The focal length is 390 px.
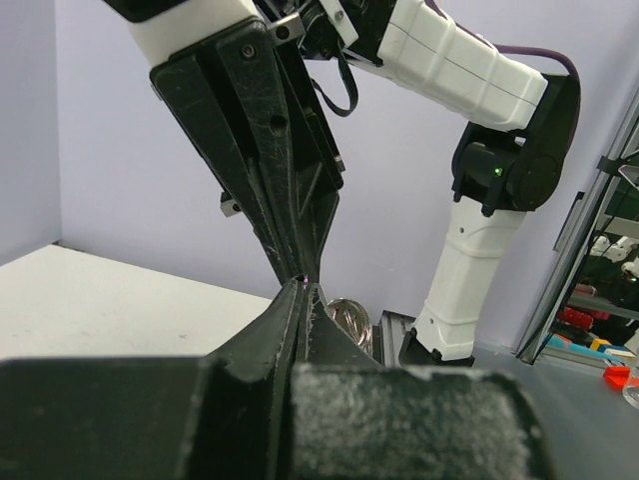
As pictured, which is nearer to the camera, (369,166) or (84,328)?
(84,328)

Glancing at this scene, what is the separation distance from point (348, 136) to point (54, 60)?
22.80 inches

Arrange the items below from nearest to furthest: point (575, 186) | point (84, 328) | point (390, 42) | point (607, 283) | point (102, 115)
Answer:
point (390, 42), point (84, 328), point (575, 186), point (102, 115), point (607, 283)

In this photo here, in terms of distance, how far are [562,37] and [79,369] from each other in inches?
31.53

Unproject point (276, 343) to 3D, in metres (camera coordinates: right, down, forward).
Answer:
(-0.009, 0.022, 0.086)

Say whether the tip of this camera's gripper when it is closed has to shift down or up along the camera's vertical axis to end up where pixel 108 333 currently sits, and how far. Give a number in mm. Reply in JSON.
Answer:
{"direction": "down", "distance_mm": 121}

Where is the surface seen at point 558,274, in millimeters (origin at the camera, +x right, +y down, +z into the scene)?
(453, 56, 731)

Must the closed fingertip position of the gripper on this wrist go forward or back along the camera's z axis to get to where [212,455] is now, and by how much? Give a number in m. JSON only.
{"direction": "back", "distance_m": 0.113}

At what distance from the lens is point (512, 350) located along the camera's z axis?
2.632 feet

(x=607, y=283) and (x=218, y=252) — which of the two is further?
(x=607, y=283)

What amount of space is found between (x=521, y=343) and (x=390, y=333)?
0.883 feet

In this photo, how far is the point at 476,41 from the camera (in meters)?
0.32

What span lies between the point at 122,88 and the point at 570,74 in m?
0.74

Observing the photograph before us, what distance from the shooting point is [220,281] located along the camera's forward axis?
0.86 m

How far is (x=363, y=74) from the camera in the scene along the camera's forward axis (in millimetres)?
688

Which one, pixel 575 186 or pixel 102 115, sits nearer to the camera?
pixel 575 186

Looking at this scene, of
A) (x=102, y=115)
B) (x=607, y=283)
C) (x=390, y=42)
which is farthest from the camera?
(x=607, y=283)

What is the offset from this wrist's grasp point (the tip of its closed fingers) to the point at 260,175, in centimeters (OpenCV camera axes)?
(-2.2, -5.0, 3.7)

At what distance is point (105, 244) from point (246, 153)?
809mm

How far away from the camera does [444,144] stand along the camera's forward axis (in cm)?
71.1

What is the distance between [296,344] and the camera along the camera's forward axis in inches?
3.43

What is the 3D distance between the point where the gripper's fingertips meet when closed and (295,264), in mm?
34

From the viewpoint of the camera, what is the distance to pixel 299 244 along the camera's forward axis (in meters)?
0.18

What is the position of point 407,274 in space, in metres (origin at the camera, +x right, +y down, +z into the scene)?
(0.185, 0.061, 0.805)

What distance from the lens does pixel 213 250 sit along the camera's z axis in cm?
83.8

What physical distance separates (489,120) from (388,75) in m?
0.12

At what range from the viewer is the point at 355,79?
0.69 m
